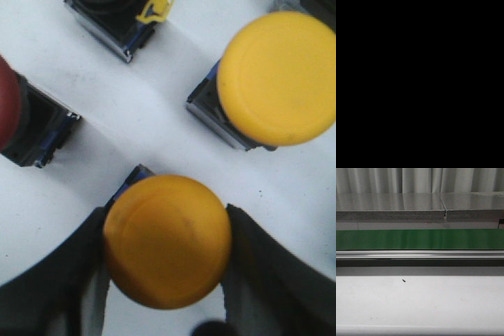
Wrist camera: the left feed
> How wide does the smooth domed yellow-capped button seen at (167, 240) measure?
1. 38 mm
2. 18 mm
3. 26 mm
1
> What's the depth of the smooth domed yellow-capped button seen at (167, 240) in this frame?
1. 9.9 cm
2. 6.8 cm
1
